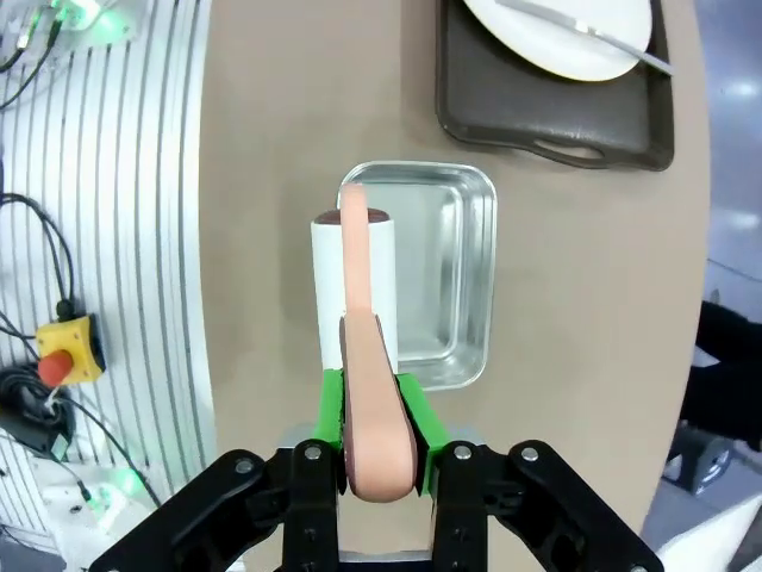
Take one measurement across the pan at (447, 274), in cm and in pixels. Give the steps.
Actual span ≈ 18.5 cm
Edge pixels: (411, 161), (477, 376)
Apparent span = √((477 - 411)² + (376 - 161)²) = 225 px
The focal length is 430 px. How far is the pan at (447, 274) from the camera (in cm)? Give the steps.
Distance from the camera = focal length × actual span / apparent span = 430 × 18.5 / 225 = 35.4 cm
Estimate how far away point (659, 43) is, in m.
0.36
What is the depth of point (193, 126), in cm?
46.0
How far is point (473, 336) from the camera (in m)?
0.36
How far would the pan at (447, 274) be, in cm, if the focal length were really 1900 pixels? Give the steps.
Distance from the camera = focal length × actual span / apparent span = 1900 × 18.5 / 225 = 156.2 cm
